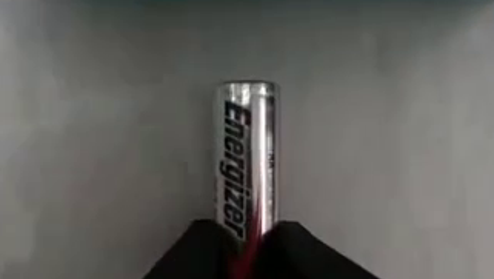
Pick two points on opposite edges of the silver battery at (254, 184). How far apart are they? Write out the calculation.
True span ≈ 1.1 cm
Opposite edges: (216, 184), (276, 184)
Apparent span = 276 − 216 = 60 px
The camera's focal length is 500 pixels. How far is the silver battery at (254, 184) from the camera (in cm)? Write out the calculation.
Depth = focal length × true span / apparent span = 500 × 1.1 / 60 = 9.2 cm
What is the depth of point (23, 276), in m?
0.09
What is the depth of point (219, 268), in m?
0.09
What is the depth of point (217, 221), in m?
0.09
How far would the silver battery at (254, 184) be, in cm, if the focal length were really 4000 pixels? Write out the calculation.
Depth = focal length × true span / apparent span = 4000 × 1.1 / 60 = 73.3 cm
